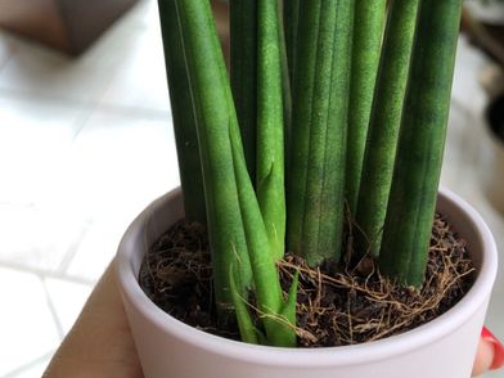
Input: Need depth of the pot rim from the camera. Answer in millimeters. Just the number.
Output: 321
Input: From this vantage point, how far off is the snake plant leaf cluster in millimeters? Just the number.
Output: 325
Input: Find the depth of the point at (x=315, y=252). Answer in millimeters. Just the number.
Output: 351
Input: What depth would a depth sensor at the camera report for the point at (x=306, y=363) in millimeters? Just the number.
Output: 321
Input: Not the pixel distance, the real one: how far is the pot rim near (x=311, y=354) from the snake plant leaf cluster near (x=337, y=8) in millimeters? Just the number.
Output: 83
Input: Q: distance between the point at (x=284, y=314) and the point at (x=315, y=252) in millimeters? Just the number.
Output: 24
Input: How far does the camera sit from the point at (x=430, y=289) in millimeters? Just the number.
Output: 348
